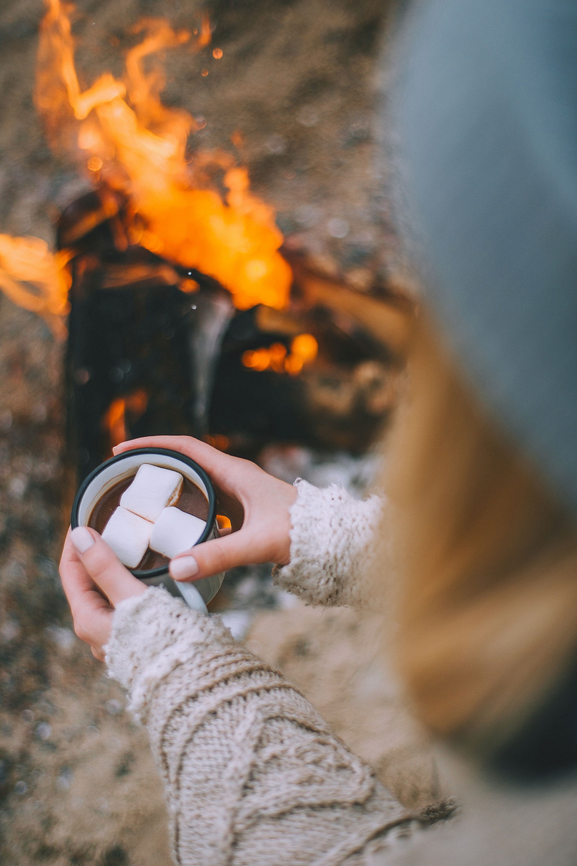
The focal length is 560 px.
Query: From the camera, how far is the square marshmallow at column 151, row 491? Answer in a sentence.
Result: Seen from the camera, the square marshmallow at column 151, row 491 lies at a depth of 357 mm.
Query: How far into the scene is the burning log at column 127, row 333, counting from the camera? Answer in a sentence.
Result: The z-distance from the camera to the burning log at column 127, row 333 is 575 mm.
Query: Assess if the cup of cocoa with marshmallows at column 151, row 515 is at a larger distance from the camera than the spot at pixel column 348, row 410. Return a boolean.
Result: False
Query: camera to the sweater sleeve at column 330, row 546 distance pls
Answer in a sentence.
Result: The sweater sleeve at column 330, row 546 lies at roughly 378 mm from the camera.
Query: I want to know how far the spot at pixel column 29, row 652 is from the camera. Answer in a sentence.
Result: In camera coordinates, the spot at pixel column 29, row 652 has a depth of 576 mm.
Query: whats closer to the camera the spot at pixel column 367, row 668 or the spot at pixel column 563, row 223
Answer in a sentence.
Result: Of the spot at pixel column 367, row 668 and the spot at pixel column 563, row 223, nearest the camera position is the spot at pixel column 563, row 223.
